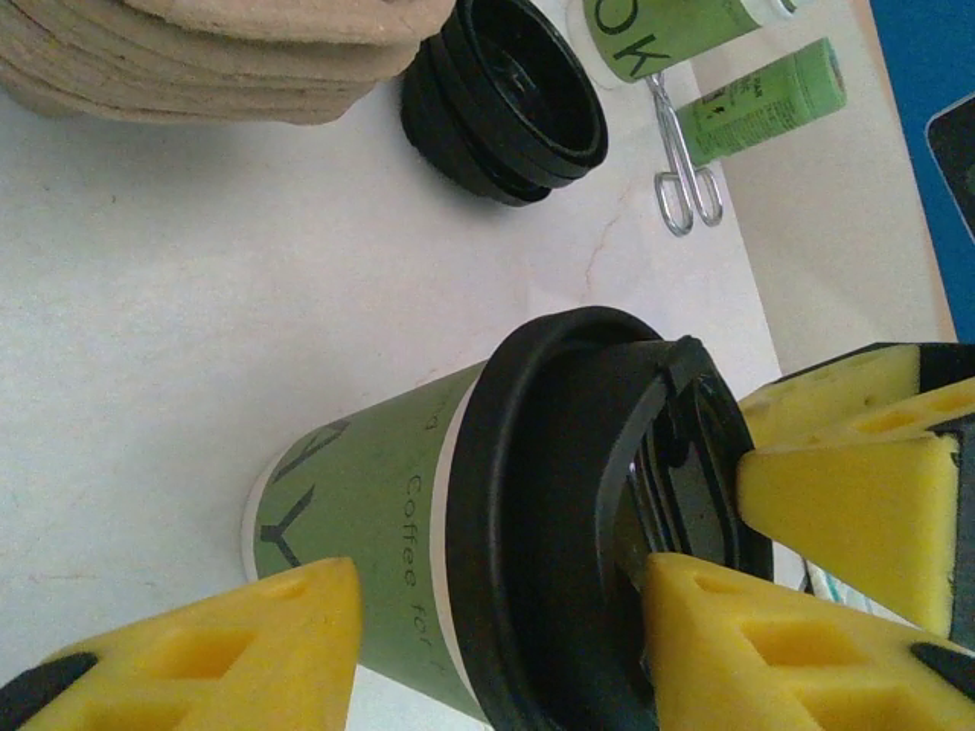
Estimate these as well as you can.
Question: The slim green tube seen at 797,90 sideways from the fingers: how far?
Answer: Right 8.1in.

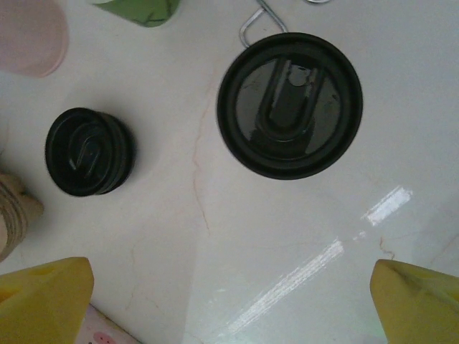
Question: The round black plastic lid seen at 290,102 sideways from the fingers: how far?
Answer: Right 1.3in.

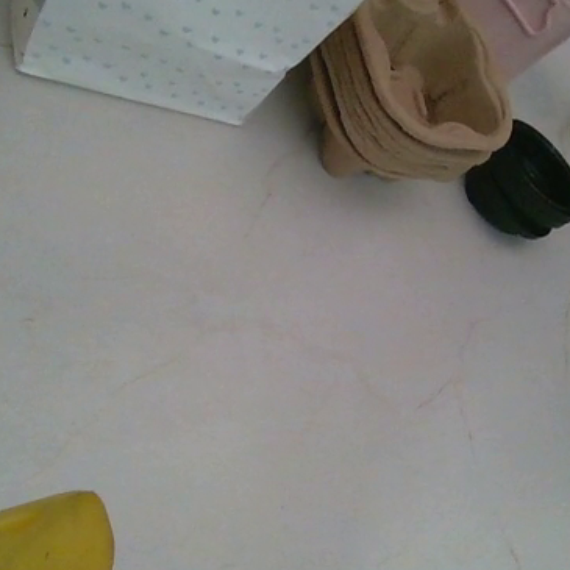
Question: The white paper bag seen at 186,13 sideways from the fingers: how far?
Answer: Left 3.1in.

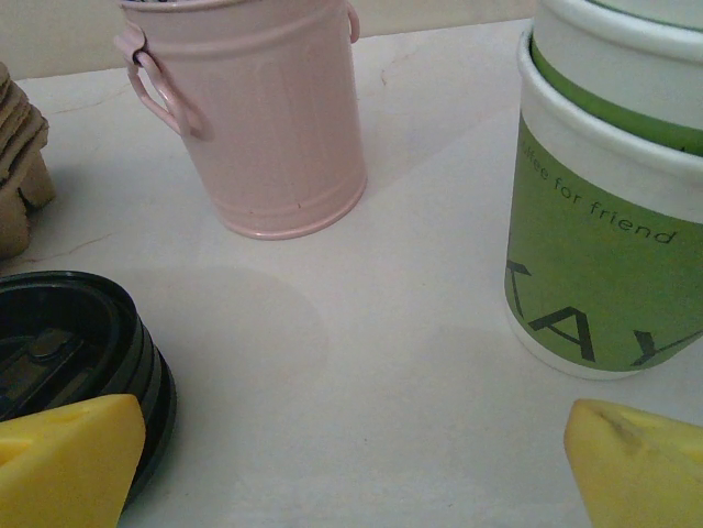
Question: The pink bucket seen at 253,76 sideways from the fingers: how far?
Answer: Left 1.5in.

